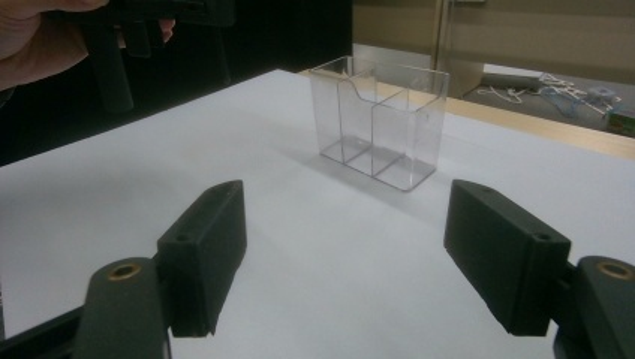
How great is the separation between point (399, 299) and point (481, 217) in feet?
0.526

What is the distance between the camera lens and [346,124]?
33.0cm

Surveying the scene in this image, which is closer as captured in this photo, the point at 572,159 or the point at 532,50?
the point at 572,159

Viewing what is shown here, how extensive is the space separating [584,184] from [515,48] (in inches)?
55.21

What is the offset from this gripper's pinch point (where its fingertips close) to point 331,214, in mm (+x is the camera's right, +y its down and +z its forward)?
(5, 26, 192)

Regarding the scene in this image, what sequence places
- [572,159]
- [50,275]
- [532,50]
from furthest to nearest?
[532,50]
[572,159]
[50,275]

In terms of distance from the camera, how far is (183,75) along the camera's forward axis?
2.970ft

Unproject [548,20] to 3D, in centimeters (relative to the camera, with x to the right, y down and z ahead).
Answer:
(92.1, -63.4, 128.3)

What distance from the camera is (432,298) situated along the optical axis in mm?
223

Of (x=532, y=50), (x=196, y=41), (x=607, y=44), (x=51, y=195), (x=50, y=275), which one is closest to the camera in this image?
(x=50, y=275)

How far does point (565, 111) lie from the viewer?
5.814 feet

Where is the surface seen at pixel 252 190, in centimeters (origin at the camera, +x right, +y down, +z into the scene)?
(-6.9, 1.2, 34.8)

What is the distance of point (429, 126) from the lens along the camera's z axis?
0.294 m

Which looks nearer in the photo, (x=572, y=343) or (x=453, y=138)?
(x=572, y=343)

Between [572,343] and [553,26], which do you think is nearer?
[572,343]

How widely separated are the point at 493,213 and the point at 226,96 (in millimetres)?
563

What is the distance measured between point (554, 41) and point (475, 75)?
71.1cm

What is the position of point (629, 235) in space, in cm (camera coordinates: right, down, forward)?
(24.1, 4.3, 24.9)

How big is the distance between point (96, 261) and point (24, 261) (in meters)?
0.071

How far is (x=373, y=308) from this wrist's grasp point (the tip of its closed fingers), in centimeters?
14.0

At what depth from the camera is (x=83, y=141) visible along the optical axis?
0.488m

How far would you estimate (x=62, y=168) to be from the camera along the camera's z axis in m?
0.425

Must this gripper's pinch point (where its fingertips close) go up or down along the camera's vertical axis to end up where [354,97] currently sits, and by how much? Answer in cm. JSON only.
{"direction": "up", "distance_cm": 8.3}

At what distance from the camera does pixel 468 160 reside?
13.86 inches

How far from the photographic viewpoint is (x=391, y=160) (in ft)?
1.019

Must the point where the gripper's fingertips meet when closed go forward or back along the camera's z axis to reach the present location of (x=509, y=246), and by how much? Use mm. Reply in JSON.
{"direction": "back", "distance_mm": 39}

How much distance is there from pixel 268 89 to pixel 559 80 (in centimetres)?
220.4
